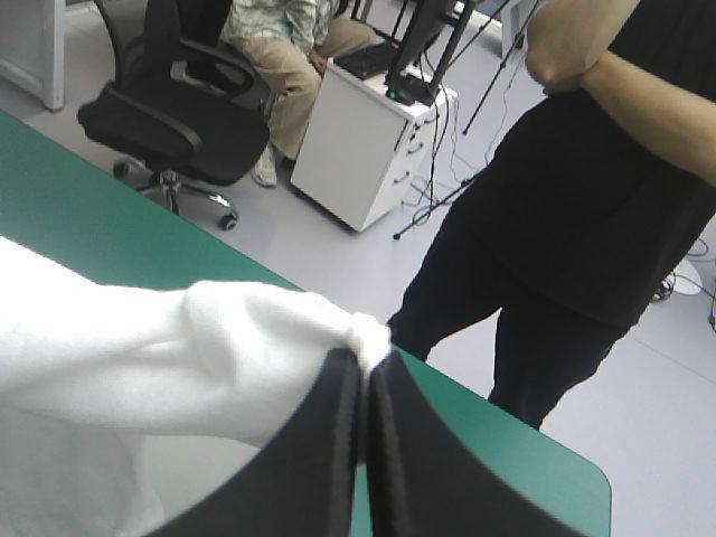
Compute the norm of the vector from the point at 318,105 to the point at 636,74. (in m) 1.53
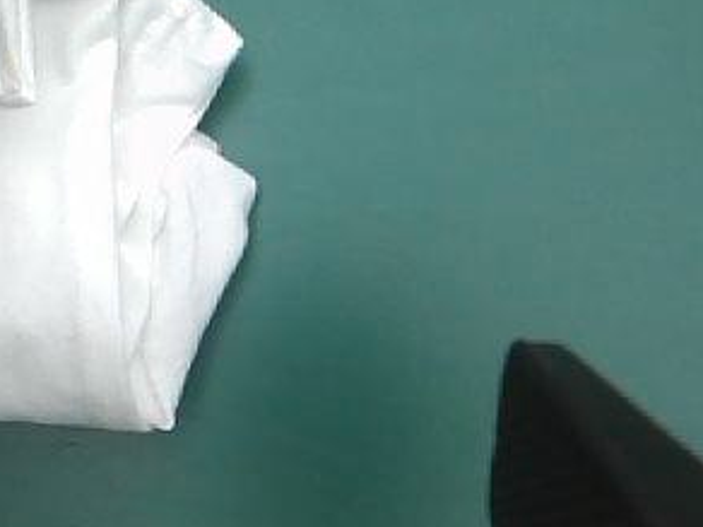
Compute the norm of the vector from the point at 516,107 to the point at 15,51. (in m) 0.14
